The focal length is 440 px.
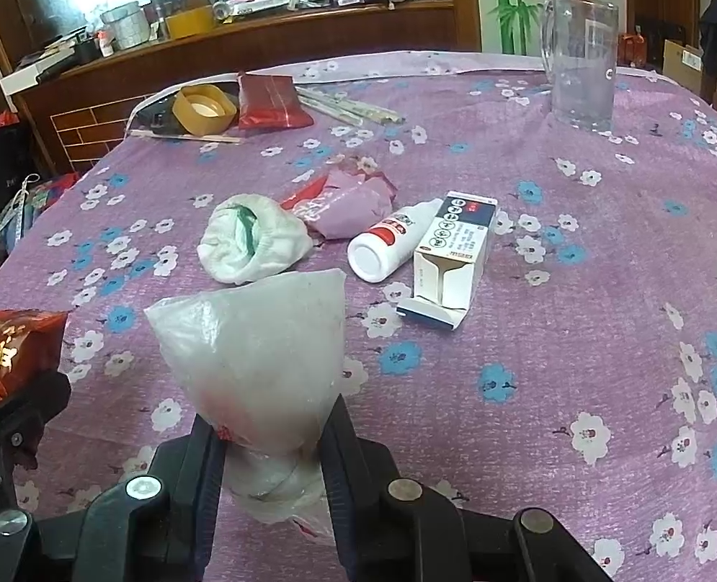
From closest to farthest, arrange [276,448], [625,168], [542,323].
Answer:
[276,448] < [542,323] < [625,168]

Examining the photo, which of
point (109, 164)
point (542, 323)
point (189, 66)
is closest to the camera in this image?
point (542, 323)

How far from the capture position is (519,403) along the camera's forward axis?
20.6 centimetres

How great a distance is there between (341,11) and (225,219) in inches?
25.94

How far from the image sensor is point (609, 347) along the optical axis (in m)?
0.22

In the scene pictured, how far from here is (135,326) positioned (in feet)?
0.86

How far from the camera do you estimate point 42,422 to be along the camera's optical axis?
0.13m

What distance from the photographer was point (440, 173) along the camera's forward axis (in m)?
0.38

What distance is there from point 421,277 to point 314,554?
15.6 cm

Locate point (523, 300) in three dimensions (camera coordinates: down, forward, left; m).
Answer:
(0.005, 0.258, -0.102)

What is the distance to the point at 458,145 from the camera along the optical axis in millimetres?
414

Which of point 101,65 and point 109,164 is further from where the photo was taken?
point 101,65

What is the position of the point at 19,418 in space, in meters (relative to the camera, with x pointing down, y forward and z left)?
(0.047, 0.119, 0.119)

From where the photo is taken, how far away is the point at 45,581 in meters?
0.05

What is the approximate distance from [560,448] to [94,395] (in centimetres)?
25.4

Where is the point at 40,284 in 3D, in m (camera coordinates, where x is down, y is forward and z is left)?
(-0.005, 0.306, 0.268)

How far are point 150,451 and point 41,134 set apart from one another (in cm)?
127.8

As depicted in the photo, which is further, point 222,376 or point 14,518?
point 222,376

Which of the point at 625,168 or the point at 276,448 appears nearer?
the point at 276,448

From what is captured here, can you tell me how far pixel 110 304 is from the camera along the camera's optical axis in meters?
0.28

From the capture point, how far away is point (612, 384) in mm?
206

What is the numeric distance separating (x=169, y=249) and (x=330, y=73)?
1.433 ft

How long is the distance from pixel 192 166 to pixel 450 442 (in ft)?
1.26
